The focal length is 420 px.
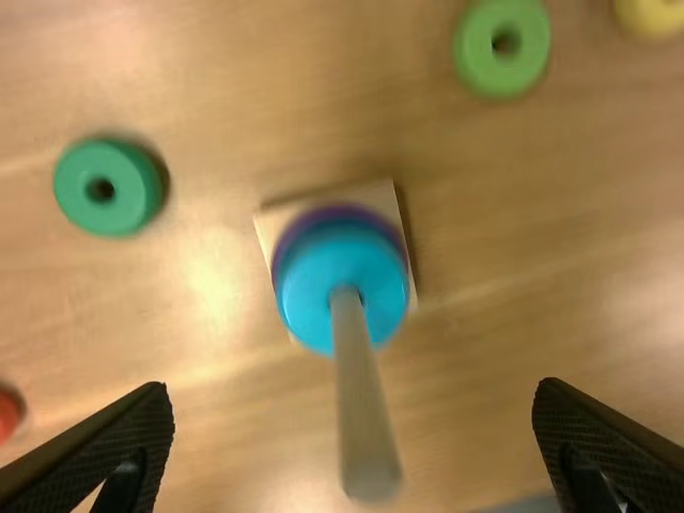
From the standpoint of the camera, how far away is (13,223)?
0.254 meters

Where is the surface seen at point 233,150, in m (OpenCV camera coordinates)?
(-0.067, -0.062, 0.249)

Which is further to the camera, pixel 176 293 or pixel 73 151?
pixel 176 293

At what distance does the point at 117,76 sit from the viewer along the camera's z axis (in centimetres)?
23.5

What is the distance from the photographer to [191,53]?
23.4 centimetres

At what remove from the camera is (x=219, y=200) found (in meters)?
0.257

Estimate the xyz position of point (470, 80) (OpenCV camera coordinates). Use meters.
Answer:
(0.070, -0.097, 0.233)

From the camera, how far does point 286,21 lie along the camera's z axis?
0.232 m

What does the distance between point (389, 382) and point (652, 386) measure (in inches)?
7.87

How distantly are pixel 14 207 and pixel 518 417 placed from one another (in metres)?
0.369

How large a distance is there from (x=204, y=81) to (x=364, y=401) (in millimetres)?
206

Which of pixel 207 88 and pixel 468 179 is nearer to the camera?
pixel 207 88

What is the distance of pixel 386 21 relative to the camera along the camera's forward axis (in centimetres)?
23.4

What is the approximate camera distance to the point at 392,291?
0.194 m

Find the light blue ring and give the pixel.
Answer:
(342, 283)

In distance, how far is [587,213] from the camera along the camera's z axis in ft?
0.891

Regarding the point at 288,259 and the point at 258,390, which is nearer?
the point at 288,259

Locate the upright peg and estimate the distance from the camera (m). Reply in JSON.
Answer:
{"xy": [363, 417], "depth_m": 0.107}

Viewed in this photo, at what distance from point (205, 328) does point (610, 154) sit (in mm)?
285
